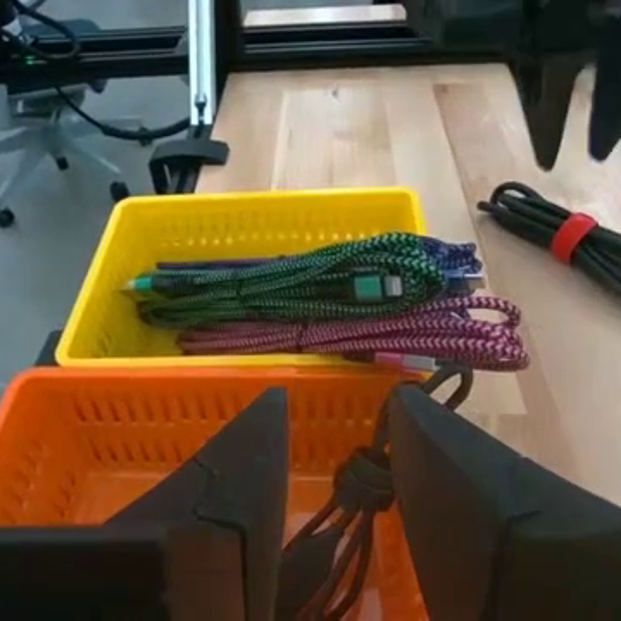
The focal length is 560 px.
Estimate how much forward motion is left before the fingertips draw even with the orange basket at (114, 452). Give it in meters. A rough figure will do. 0.10
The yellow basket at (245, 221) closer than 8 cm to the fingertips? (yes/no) no
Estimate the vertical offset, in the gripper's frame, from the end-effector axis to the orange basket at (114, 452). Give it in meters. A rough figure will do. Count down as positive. 0.08
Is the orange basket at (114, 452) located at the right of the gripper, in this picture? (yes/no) no
